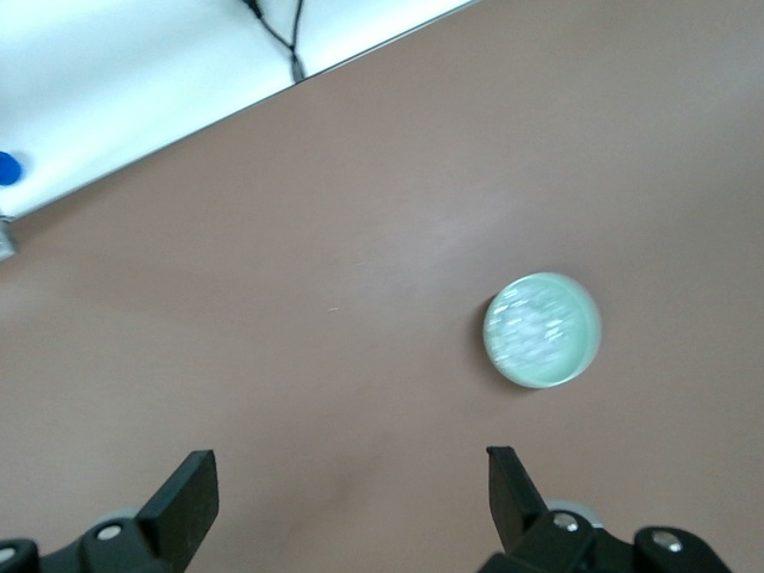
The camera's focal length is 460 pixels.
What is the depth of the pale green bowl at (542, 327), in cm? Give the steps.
Actual span ≈ 13.4 cm
Edge pixels: (517, 280), (566, 379)
Apparent span = √((566 - 517)² + (379 - 280)²) = 110 px
Depth = focal length · actual span / apparent span = 460 · 13.4 / 110 = 56.0 cm
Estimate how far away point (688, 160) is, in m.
0.643
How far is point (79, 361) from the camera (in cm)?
55.8
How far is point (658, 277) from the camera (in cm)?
62.4
